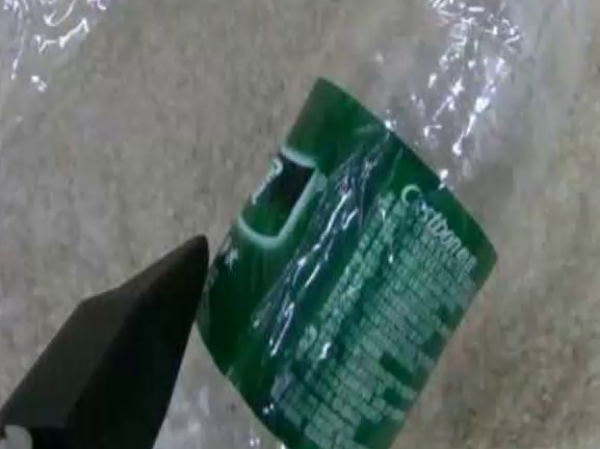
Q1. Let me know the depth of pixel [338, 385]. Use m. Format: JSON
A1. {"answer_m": 0.110}

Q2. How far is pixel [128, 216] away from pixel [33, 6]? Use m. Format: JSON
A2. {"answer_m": 0.059}

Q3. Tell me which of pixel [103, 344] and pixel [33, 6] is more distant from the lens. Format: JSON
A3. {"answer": "pixel [33, 6]"}

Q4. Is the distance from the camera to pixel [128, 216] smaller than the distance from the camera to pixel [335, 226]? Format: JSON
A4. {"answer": false}

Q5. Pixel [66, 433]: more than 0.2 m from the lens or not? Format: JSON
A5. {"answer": false}

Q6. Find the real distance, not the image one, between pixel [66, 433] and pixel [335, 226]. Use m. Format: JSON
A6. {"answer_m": 0.054}

